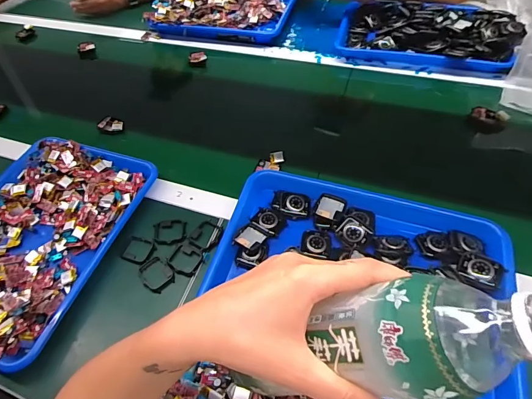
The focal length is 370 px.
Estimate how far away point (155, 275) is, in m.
0.49
